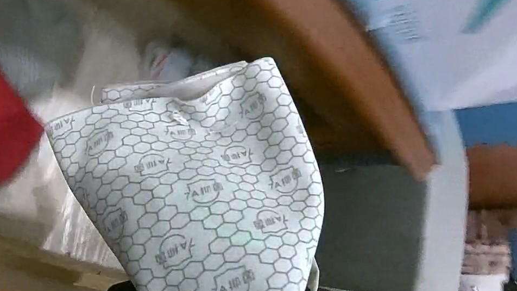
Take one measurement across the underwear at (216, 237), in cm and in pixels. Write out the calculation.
Physical size ≈ 6.5 cm
Edges: (130, 280), (322, 187)
Apparent size = √((322 − 130)² + (280 − 187)²) = 213 px
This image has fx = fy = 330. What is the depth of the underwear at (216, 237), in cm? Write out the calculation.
Depth = focal length × physical size ÷ apparent size = 330 × 6.5 ÷ 213 = 10.1 cm
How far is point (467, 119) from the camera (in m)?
0.73
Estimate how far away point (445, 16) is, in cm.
16.4
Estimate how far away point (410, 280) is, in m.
0.35
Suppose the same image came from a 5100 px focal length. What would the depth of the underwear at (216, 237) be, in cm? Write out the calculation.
Depth = focal length × physical size ÷ apparent size = 5100 × 6.5 ÷ 213 = 155.6 cm
